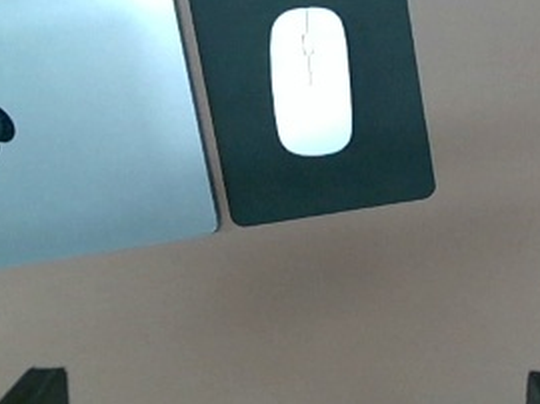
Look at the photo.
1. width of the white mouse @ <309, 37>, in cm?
5.7 cm
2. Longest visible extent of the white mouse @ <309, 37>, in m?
Approximately 0.112 m.
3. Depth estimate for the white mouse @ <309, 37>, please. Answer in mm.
The white mouse @ <309, 37> sits about 584 mm away.
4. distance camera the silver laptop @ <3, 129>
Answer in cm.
The depth is 59.5 cm.
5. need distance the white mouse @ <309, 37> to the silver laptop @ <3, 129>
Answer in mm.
roughly 247 mm
